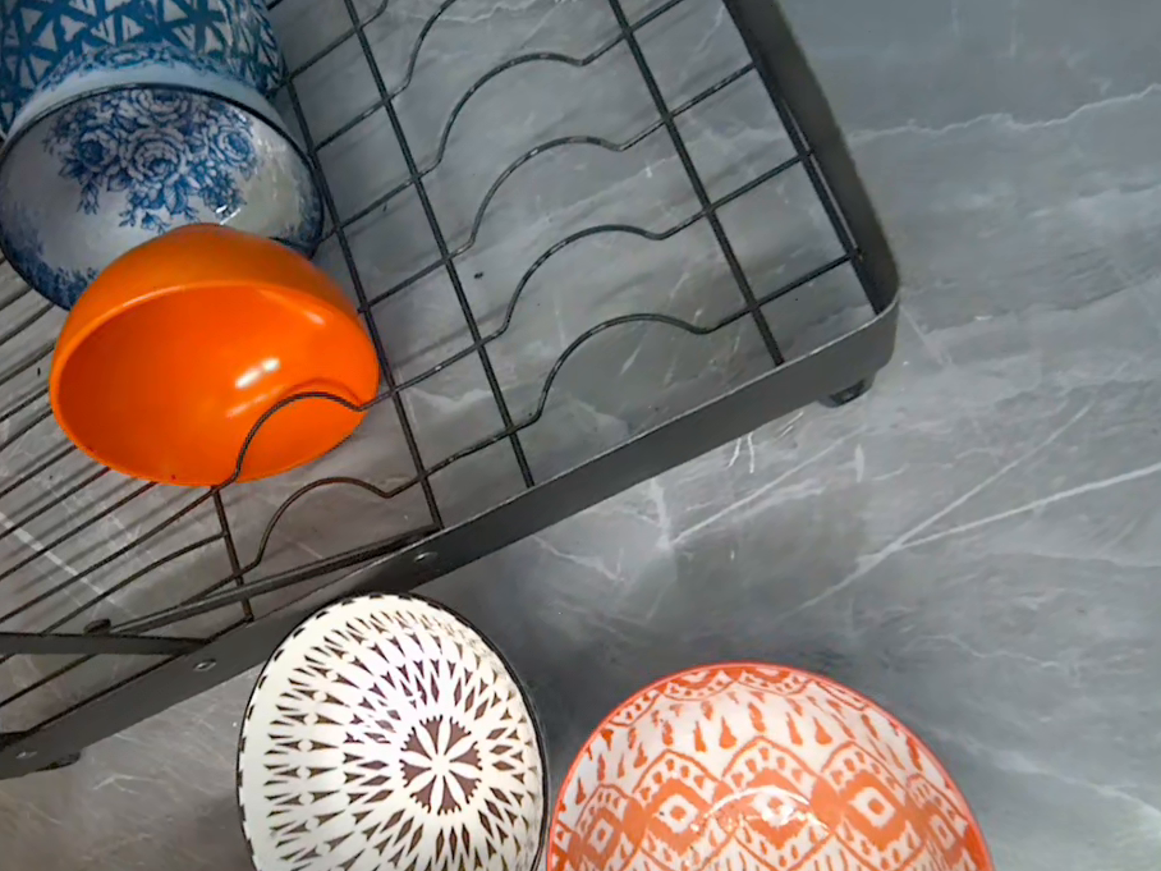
If this image were projected onto a see-through screen, is the orange-and-white diamond bowl at pixel (765, 837) on the left or right for viewers behind the screen?
Answer: left
If this image were split down the middle into two tiles, which tile would hold the part of the orange-and-white diamond bowl at pixel (765, 837), left or right?
Answer: right
